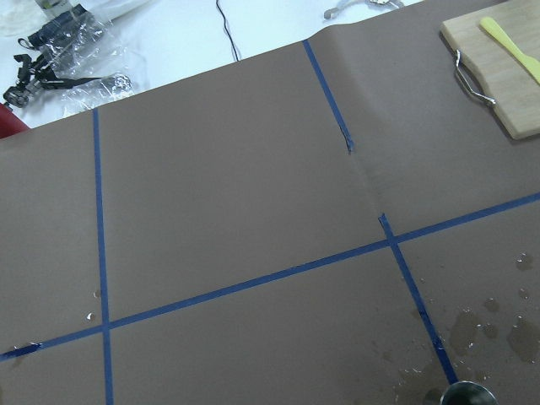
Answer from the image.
Which of these two is further from the camera: the spot at (154,190), the spot at (485,259)? -> The spot at (154,190).
Tell me the depth offset from the spot at (437,235) to the spot at (165,28). Give it in mm. -> 431 mm.
How far from the camera would you say the spot at (469,165) is in mm? -> 540 mm.
depth of the spot at (56,126)
Give it in mm. -> 710 mm.
Where along the depth axis is the spot at (245,214), counting from the camera in mm? -> 568 mm.
